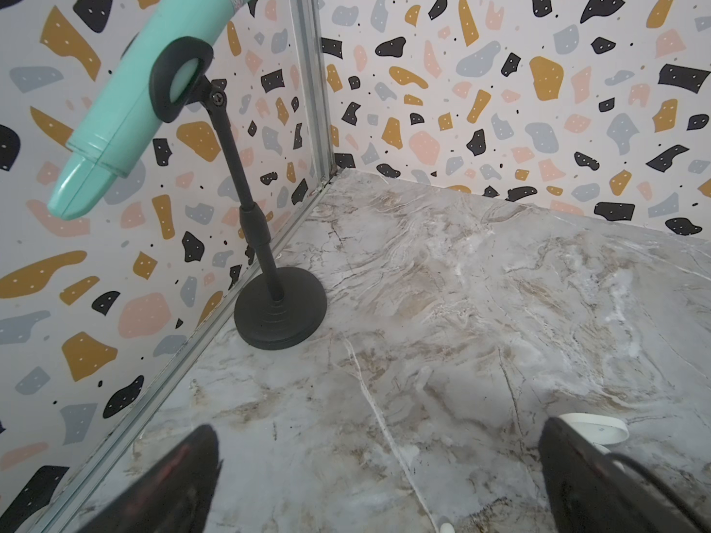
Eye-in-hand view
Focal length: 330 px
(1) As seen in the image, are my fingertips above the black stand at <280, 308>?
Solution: no
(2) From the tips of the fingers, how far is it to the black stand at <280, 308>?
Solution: approximately 32cm
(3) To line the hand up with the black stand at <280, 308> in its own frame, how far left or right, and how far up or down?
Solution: 12cm to the left; 15cm down
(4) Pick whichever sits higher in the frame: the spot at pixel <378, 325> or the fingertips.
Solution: the spot at pixel <378, 325>
